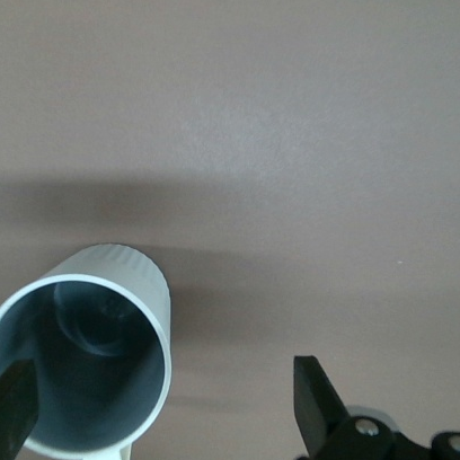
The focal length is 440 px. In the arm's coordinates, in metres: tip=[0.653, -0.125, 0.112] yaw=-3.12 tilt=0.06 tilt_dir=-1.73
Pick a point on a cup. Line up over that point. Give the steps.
Cup: at (86, 370)
Going straight down, the gripper lands at: (168, 340)
Offset right in the image ≈ -0.053 m
Offset up in the image ≈ -0.044 m
Image right, in the arm's axes = (cos(yaw), sin(yaw)) = (cos(-3.12), sin(-3.12)) = (-1.000, -0.022)
Image up, in the arm's axes = (-sin(yaw), cos(yaw)) = (0.022, -1.000)
Move = offset right × image right + offset up × image up = -0.053 × (-1.000, -0.022) + (-0.044) × (0.022, -1.000) = (0.052, 0.045) m
Goal = tip + move = (0.653, -0.125) + (0.052, 0.045) = (0.705, -0.080) m
Length of the move = √(0.052² + 0.045²) = 0.069 m
Lined up before moving (within 0.02 m)? 0.069 ≥ 0.02, so no
